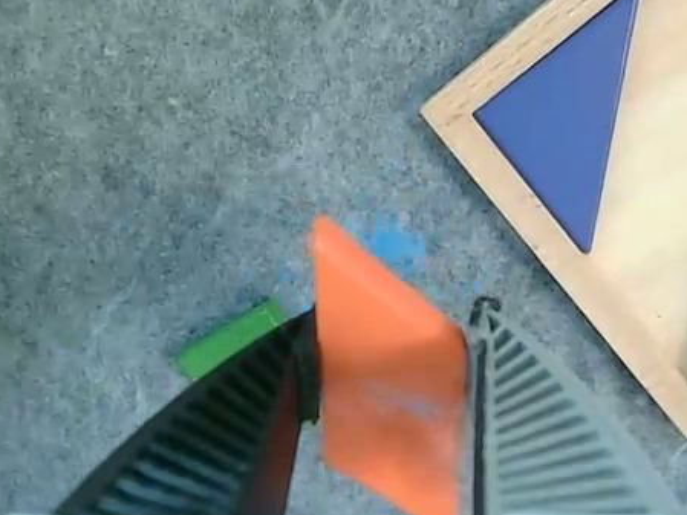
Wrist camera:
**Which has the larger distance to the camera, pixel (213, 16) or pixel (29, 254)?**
Pixel (29, 254) lies farther out.

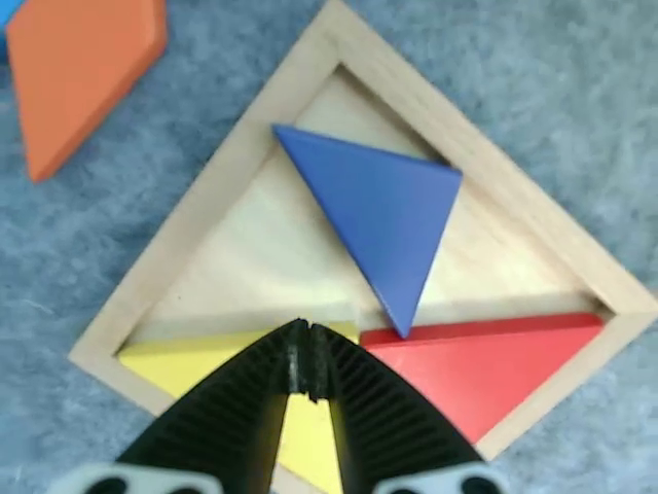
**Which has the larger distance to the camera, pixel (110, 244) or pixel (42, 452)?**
Pixel (42, 452) lies farther out.

